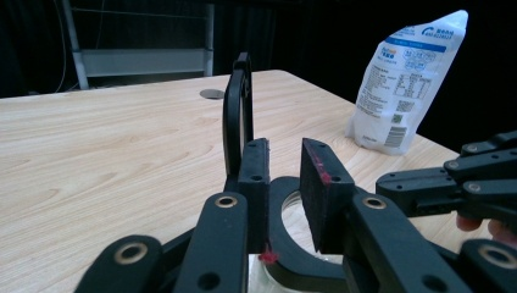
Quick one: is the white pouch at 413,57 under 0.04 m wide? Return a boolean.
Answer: False
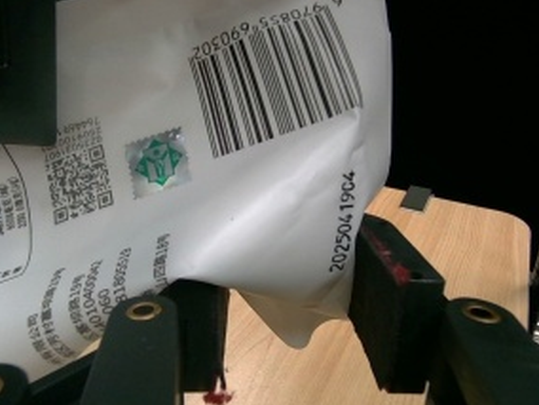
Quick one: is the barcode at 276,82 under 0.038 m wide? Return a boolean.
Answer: True
